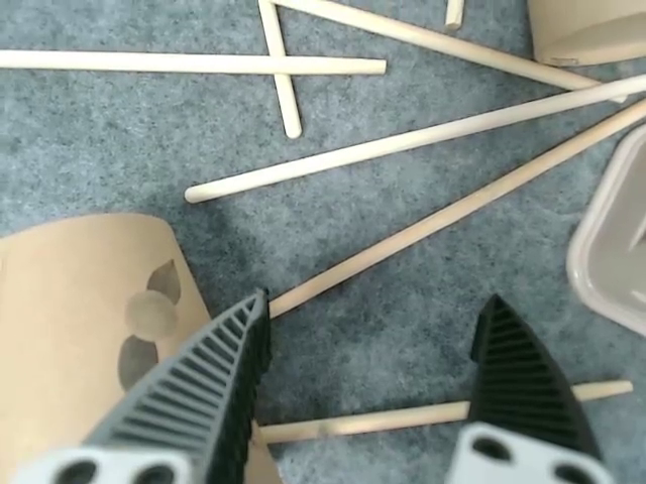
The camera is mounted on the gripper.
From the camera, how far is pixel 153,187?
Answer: Depth: 168 millimeters.
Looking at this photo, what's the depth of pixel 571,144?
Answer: It's 163 millimeters away.
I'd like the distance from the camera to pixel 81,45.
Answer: 168 millimeters or so.
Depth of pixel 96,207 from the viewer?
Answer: It's roughly 167 millimeters from the lens.
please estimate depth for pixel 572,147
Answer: 163 millimeters, roughly.
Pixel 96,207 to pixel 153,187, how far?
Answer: Somewhere around 22 millimeters.
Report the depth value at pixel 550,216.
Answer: 164 millimeters or so.
